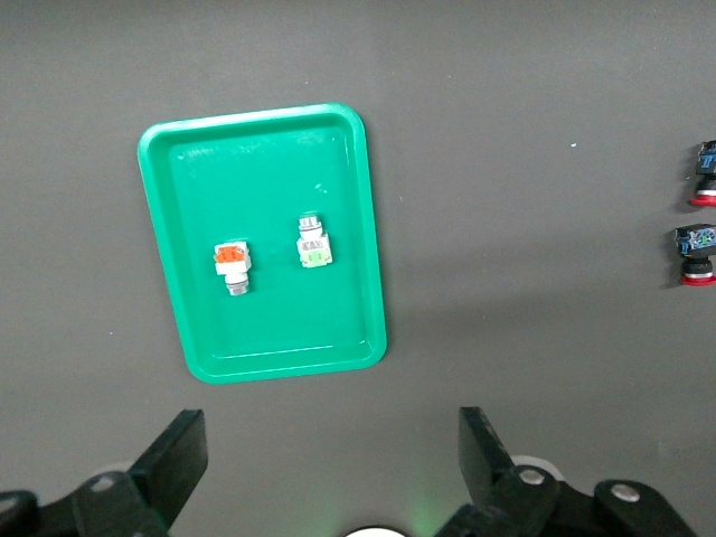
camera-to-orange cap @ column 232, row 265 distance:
53.1 cm
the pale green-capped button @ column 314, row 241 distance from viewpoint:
52.4 cm
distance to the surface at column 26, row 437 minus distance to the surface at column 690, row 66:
11.2 cm
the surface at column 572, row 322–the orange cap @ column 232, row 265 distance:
45.8 cm
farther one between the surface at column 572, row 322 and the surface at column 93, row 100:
The surface at column 572, row 322
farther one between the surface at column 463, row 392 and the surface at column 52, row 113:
The surface at column 463, row 392
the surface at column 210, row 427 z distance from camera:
62.2 cm
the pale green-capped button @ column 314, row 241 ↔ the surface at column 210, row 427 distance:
32.3 cm
